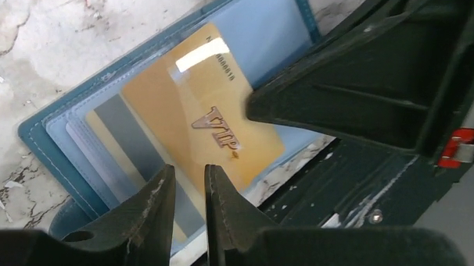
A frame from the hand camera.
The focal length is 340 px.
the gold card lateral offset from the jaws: left 4 millimeters
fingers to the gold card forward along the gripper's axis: 37 millimeters
